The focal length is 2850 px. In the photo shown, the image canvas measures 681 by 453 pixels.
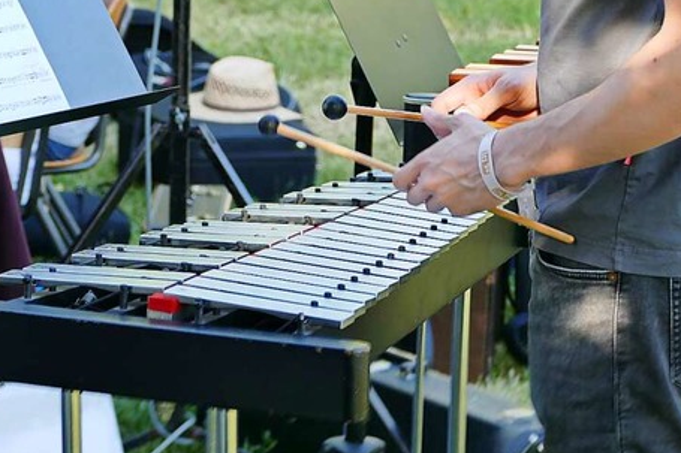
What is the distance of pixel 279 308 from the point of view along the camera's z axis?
3.37 m

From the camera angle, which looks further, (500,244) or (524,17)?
(524,17)

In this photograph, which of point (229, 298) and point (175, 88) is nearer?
point (229, 298)

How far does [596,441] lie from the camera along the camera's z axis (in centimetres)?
370

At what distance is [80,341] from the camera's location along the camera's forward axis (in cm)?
347

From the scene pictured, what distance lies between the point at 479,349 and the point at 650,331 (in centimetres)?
466

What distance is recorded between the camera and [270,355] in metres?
3.30

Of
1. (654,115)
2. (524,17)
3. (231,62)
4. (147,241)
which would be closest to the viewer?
(654,115)

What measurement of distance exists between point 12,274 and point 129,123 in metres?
8.41

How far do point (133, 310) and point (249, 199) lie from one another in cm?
333

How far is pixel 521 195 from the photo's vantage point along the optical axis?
4.06 m

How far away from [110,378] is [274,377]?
244 mm

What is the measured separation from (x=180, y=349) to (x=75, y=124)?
5933 millimetres

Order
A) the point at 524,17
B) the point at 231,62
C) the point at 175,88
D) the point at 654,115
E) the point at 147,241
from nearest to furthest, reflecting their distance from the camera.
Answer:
1. the point at 654,115
2. the point at 147,241
3. the point at 175,88
4. the point at 231,62
5. the point at 524,17

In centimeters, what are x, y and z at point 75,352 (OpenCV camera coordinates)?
(-32, 15, 348)

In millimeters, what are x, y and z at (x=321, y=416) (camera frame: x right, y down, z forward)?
(-23, 220, 3303)

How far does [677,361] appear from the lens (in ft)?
11.7

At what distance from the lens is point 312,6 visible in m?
19.4

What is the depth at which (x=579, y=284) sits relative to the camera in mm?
3694

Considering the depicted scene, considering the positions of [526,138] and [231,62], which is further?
[231,62]

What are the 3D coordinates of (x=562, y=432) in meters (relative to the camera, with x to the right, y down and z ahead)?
(0.29, 0.27, 3.78)

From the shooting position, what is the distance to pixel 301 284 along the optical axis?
11.7ft

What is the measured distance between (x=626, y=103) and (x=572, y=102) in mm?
153
